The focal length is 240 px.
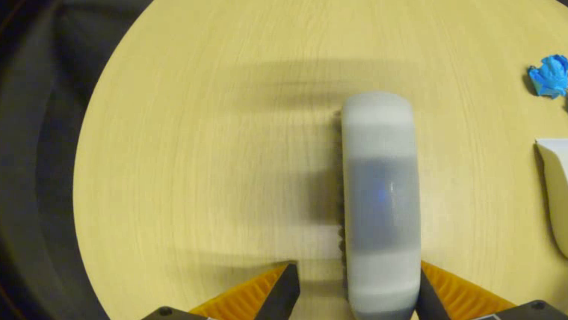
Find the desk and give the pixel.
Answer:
(199, 115)

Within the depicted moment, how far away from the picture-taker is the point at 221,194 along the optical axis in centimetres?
17.3

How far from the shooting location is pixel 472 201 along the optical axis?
5.33 inches

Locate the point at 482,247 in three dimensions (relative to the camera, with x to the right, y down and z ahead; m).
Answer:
(0.148, 0.080, 0.126)

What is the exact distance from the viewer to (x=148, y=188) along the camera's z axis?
18.8 cm

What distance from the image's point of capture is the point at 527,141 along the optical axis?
13.0 centimetres

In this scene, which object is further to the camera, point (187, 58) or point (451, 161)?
point (187, 58)

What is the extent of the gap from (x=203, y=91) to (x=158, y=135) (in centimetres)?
6.0

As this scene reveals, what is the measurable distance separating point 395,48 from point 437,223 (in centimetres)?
17.0

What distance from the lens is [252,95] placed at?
18.5 cm

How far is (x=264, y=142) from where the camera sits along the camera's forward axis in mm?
174

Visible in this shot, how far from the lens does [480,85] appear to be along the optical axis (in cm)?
15.0

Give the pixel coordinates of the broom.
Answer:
(379, 205)

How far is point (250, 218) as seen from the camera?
16.5cm

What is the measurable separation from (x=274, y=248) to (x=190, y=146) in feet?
0.360

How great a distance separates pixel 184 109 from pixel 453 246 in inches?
9.91

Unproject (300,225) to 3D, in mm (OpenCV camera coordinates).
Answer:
(9, 50, 158)
